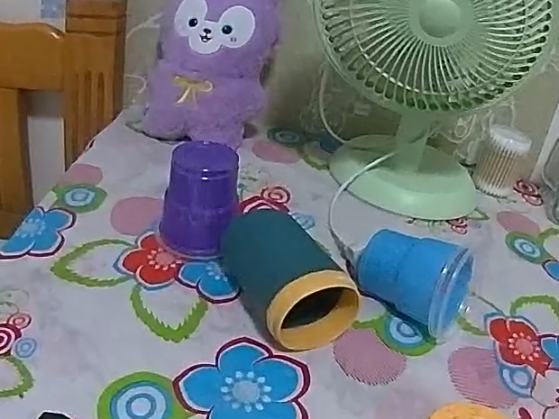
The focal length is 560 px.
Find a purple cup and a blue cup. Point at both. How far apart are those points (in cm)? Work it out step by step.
Purple cup: pixel (197, 199), depth ≈ 41.9 cm
Blue cup: pixel (415, 279), depth ≈ 39.4 cm
Offset in the image plane ≈ 17.3 cm
Depth offset = 41.9 − 39.4 = 2.5 cm
Distance = √(offset in the image plane² + depth offset²) = √(17.3² + 2.5²) = 17.5 cm
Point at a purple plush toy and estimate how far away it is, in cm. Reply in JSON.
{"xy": [214, 50], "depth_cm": 55.8}
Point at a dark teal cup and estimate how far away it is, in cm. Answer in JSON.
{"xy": [288, 290], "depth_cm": 35.4}
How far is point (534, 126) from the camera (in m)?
0.691
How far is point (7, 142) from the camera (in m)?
0.678
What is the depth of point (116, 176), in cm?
53.3
